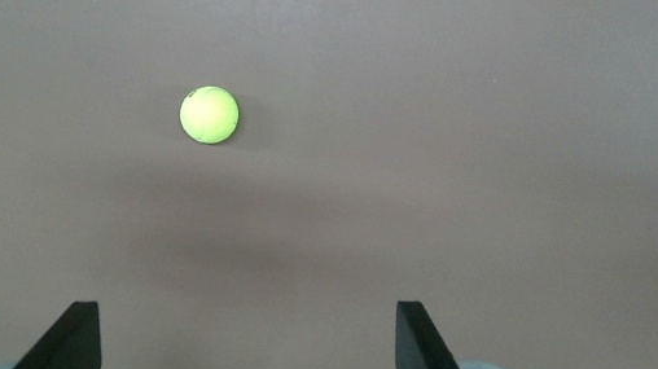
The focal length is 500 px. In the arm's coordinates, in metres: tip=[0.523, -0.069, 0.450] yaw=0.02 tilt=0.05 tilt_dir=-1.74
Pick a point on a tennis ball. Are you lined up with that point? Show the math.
Tennis ball: at (209, 113)
Going straight down, the gripper lands at: (276, 118)
Gap right in the picture ~ -0.073 m
Gap up in the picture ~ 0.015 m
Picture right, in the arm's axes = (cos(yaw), sin(yaw)) = (cos(0.02), sin(0.02)) = (1.000, 0.020)
Picture up, in the arm's axes = (-sin(yaw), cos(yaw)) = (-0.020, 1.000)
Move = gap right * picture right + gap up * picture up = -0.073 * (1.000, 0.020) + 0.015 * (-0.020, 1.000) = (-0.073, 0.014) m
Goal = tip + move = (0.523, -0.069) + (-0.073, 0.014) = (0.450, -0.055) m
Distance to move = sqrt((-0.073)**2 + 0.014**2) = 0.074 m
Lined up (within 0.02 m)? 0.074 >= 0.02, so no
